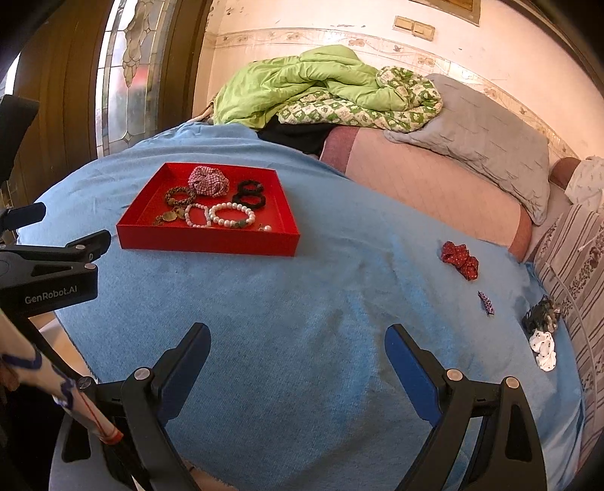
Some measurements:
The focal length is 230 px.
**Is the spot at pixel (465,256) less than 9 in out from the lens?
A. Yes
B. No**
B

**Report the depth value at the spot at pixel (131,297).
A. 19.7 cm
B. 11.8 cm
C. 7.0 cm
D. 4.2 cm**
A

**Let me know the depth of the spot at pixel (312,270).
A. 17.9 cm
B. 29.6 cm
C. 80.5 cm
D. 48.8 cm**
B

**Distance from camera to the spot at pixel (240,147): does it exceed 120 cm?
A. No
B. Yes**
A

